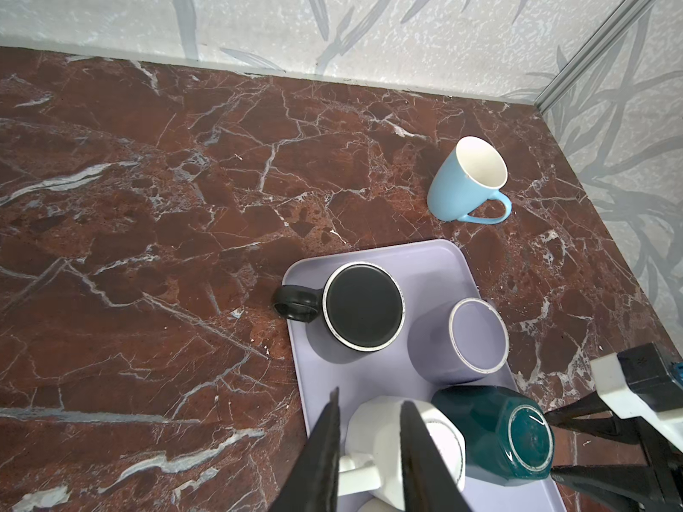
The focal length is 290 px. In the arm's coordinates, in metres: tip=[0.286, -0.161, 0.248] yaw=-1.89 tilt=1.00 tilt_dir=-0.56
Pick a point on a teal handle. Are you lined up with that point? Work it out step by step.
Teal handle: pixel (498, 194)
Going straight down, the gripper lands at: (291, 417)
Offset right in the picture ≈ 0.236 m
Offset up in the picture ≈ 0.252 m
Picture right, in the arm's axes = (cos(yaw), sin(yaw)) = (cos(-1.89), sin(-1.89)) = (-0.314, -0.949)
Picture up, in the arm's axes = (-sin(yaw), cos(yaw)) = (0.949, -0.314)
Move = offset right · picture right + offset up · picture up = 0.236 · (-0.314, -0.949) + 0.252 · (0.949, -0.314) = (0.165, -0.303) m
New position = tip + move = (0.286, -0.161) + (0.165, -0.303) = (0.451, -0.464) m
Distance to move = √(0.165² + (-0.303)²) = 0.345 m
Lined up (within 0.02 m)? 0.345 ≥ 0.02, so no
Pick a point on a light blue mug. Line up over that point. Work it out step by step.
Light blue mug: pixel (453, 187)
Going straight down, the gripper lands at: (291, 417)
Offset right in the picture ≈ 0.181 m
Offset up in the picture ≈ 0.266 m
Picture right, in the arm's axes = (cos(yaw), sin(yaw)) = (cos(-1.89), sin(-1.89)) = (-0.314, -0.949)
Picture up, in the arm's axes = (-sin(yaw), cos(yaw)) = (0.949, -0.314)
Move = offset right · picture right + offset up · picture up = 0.181 · (-0.314, -0.949) + 0.266 · (0.949, -0.314) = (0.196, -0.255) m
New position = tip + move = (0.286, -0.161) + (0.196, -0.255) = (0.482, -0.416) m
Distance to move = √(0.196² + (-0.255)²) = 0.322 m
Lined up already (within 0.02 m)? 0.322 ≥ 0.02, so no
